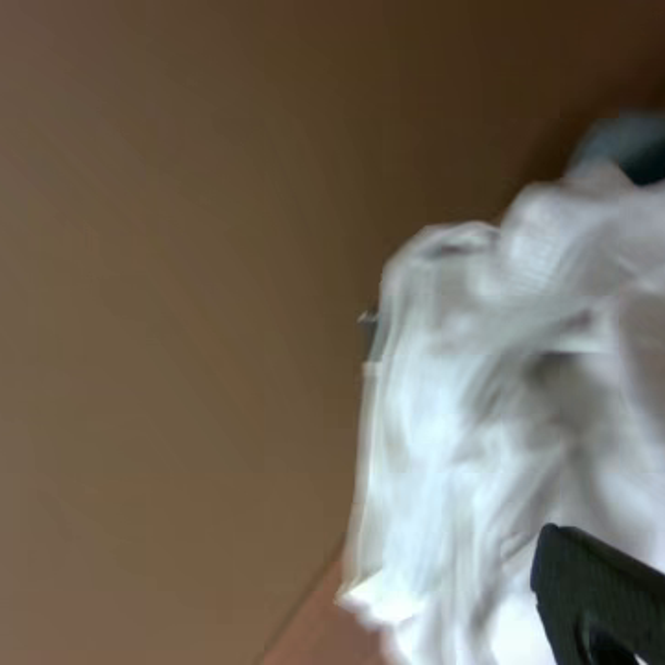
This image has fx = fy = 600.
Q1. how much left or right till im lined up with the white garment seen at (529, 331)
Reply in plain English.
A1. Maybe 9.2 centimetres to the right.

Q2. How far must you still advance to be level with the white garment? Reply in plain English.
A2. It's 11.6 centimetres.

